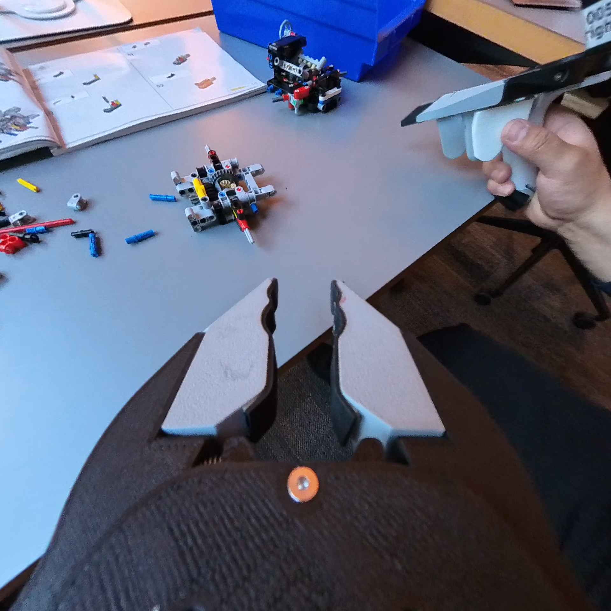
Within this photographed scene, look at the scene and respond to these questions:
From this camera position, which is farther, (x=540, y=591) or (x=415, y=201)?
(x=415, y=201)

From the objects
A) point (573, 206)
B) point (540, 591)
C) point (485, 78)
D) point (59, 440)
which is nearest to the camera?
point (540, 591)

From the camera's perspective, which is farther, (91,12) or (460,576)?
(91,12)

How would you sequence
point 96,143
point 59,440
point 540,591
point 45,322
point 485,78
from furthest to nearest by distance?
point 485,78, point 96,143, point 45,322, point 59,440, point 540,591

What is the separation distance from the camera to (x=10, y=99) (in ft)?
0.909

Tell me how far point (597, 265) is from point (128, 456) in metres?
0.412

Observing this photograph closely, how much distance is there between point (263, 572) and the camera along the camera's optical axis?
0.130ft

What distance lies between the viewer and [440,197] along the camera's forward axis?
287mm

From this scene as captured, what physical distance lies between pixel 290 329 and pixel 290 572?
6.59 inches

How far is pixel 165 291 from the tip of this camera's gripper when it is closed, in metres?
0.131

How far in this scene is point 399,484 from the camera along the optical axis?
0.163 feet

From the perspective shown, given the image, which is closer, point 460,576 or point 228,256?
point 460,576

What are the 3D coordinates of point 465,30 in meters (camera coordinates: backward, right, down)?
(-0.430, 0.268, -0.461)

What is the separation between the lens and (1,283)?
0.672ft

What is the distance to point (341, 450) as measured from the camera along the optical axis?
77.9 cm

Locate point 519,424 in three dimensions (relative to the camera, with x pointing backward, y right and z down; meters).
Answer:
(-0.191, 0.160, 0.089)

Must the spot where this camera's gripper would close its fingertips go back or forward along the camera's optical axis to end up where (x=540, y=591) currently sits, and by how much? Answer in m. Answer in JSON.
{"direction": "back", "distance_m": 0.113}

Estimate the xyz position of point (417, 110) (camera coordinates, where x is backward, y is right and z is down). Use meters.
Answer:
(-0.261, 0.114, -0.198)

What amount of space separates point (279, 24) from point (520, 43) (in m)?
0.355

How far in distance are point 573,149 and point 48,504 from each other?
45.2 cm

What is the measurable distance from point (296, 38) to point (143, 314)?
1.280 ft

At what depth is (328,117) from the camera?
34.1cm

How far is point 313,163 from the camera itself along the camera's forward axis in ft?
0.977

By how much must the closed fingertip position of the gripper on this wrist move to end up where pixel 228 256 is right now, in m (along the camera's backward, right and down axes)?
(-0.080, -0.069, -0.029)

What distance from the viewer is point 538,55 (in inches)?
14.50

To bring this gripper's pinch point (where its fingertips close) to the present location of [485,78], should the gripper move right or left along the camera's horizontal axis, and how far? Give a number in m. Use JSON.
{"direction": "right", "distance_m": 0.297}

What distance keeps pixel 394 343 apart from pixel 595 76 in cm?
30.6
